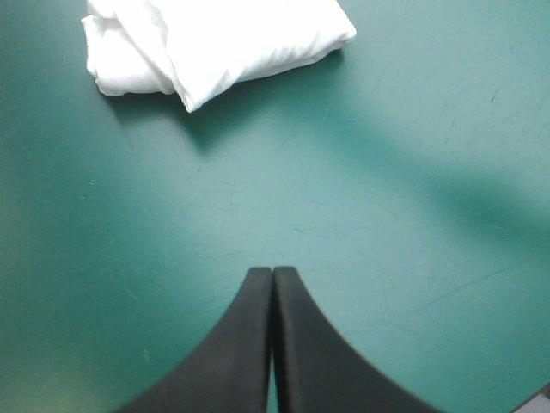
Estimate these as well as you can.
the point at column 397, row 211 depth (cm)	37.0
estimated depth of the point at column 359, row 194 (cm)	37.3
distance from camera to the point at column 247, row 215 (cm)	35.8
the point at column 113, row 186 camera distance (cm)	36.2
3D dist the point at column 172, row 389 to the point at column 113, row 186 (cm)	32.3
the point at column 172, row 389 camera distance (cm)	6.4
